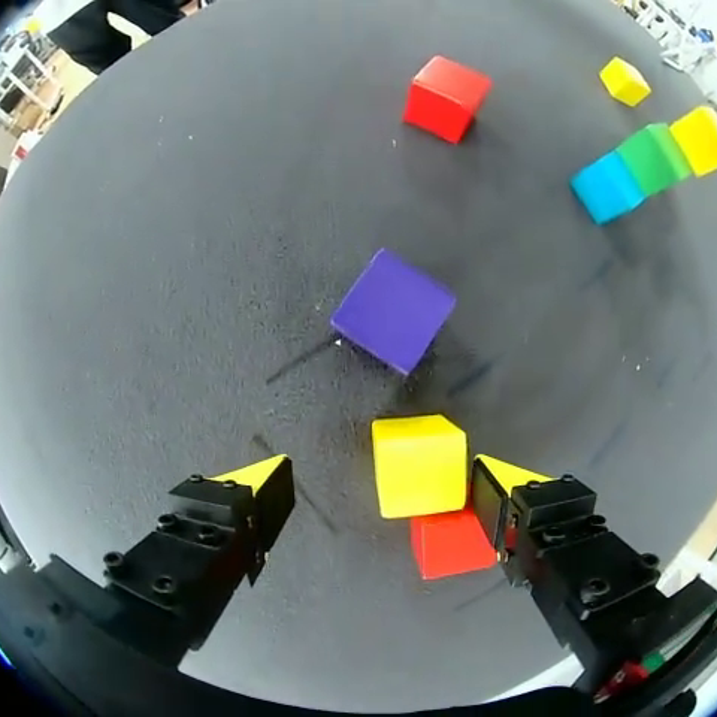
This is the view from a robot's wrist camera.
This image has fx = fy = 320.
Would the robot find the small purple cube at pixel <395, 306> too wide for its fingers, which open to 5.9 cm?
[a] No [b] Yes
[a] No
Please state how far the small purple cube at pixel <395, 306> has to travel left/right, up/down and forward/back, in directions relative to the camera, to get to the small red cube at pixel <448, 541>.
[a] 1.9 cm to the right / 8.2 cm down / 0.1 cm forward [b] 1.9 cm to the right / 8.2 cm up / 0.1 cm forward
[a] 1.9 cm to the right / 8.2 cm down / 0.1 cm forward
Down or up in the picture: which way must the yellow cube at pixel <421, 448> go to end up at the small purple cube at pixel <395, 306>?
[a] up [b] down
[a] up
